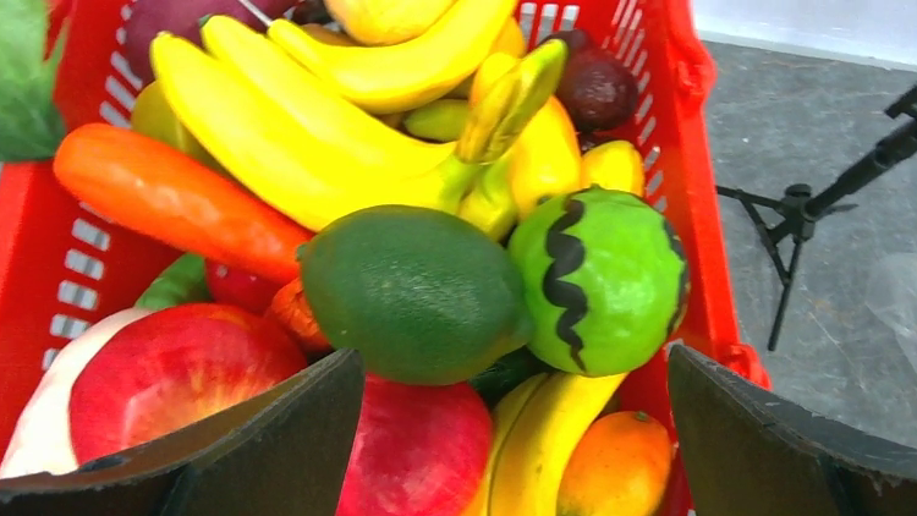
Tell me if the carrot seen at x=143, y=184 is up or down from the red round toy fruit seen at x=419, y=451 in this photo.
up

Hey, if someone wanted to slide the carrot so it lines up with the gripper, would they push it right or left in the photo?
right

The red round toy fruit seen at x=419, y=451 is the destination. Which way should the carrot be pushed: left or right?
right

